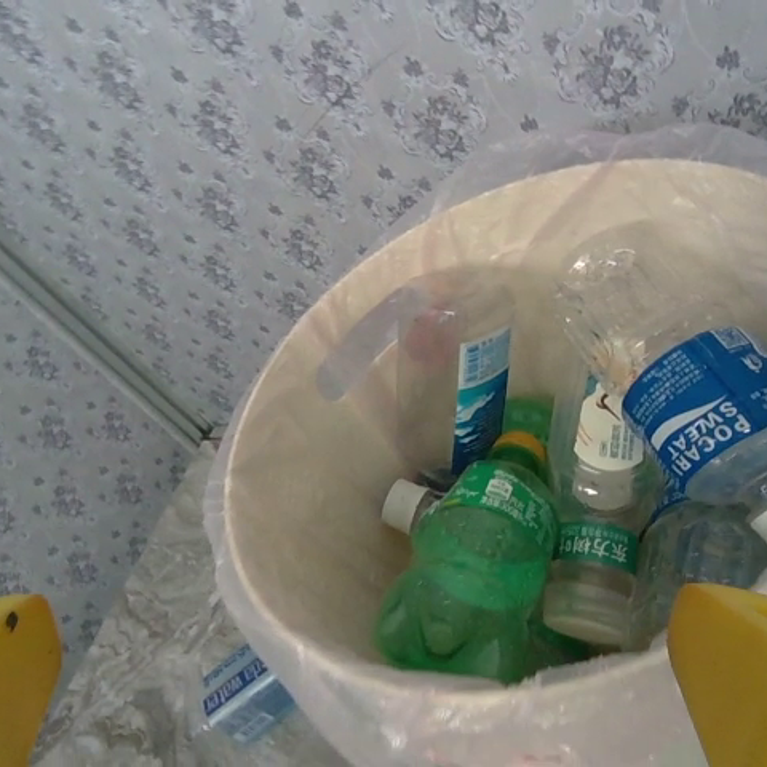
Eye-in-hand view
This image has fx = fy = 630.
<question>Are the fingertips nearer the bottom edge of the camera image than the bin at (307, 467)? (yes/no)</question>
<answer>Yes.</answer>
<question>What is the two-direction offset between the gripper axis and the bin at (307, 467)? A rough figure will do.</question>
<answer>In gripper coordinates, pointing the fingers straight at the bin at (307, 467) calls for a shift of 3 cm left and 12 cm down.</answer>
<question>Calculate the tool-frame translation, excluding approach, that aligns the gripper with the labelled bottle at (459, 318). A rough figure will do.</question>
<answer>The in-plane displacement from the gripper axis to the labelled bottle at (459, 318) amounts to 5 cm right and 4 cm down.</answer>
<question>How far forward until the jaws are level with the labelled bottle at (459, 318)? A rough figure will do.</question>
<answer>Ignoring sideways offset, the labelled bottle at (459, 318) is ahead of the fingertips along the gripper's pointing direction by 24 cm.</answer>
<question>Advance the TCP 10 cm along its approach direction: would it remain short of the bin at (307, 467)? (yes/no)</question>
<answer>yes</answer>
